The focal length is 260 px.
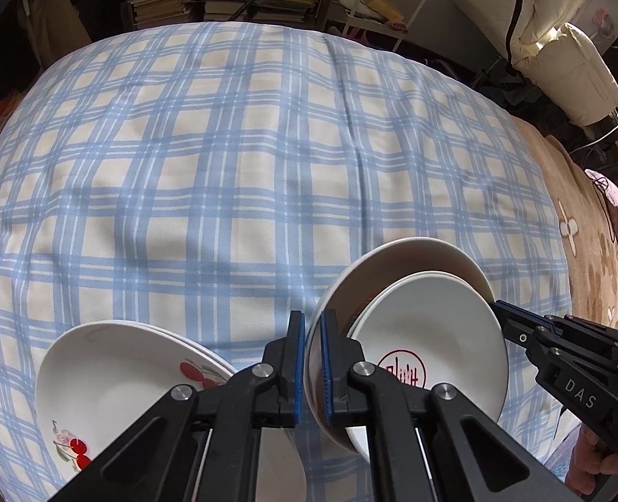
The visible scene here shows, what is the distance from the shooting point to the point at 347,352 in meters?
0.09

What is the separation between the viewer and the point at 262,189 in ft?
0.58

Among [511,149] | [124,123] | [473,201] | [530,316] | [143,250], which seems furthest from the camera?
[511,149]

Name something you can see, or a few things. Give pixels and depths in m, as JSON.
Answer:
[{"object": "blue checked cloth", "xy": [216, 152], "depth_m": 0.174}, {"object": "stamped bowl", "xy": [429, 341], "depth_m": 0.146}]

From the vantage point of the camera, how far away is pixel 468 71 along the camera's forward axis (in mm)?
1010

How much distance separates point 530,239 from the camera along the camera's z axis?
234mm

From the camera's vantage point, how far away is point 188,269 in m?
0.15

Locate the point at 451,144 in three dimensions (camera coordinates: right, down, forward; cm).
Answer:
(15.8, -11.9, 24.5)

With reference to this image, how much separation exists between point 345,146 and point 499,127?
11.45 inches

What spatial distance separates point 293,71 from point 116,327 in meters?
0.26

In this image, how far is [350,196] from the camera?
19.3cm

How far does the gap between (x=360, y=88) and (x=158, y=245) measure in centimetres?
24.5

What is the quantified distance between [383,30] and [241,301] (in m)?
0.82

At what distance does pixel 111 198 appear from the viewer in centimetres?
14.7

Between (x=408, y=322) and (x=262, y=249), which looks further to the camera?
(x=262, y=249)

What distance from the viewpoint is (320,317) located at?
0.383ft

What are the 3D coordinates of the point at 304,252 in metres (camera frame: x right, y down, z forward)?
(-0.003, 0.001, 0.174)

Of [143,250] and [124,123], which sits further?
[124,123]
